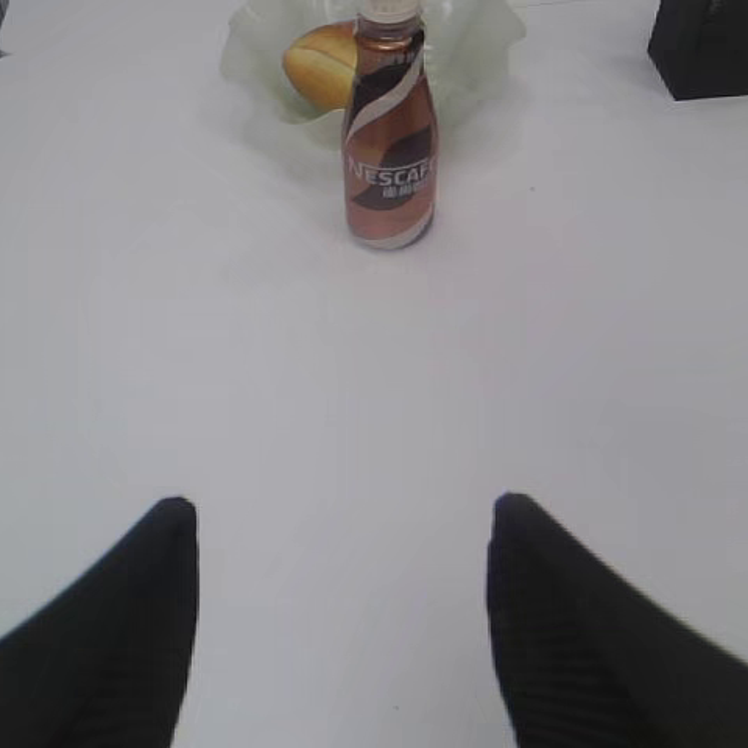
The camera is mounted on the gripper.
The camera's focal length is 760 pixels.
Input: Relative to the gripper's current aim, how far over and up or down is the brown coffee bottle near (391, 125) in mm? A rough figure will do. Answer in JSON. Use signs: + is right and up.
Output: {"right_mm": 30, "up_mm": 36}
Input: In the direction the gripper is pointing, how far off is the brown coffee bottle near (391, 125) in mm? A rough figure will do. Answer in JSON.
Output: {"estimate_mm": 338}
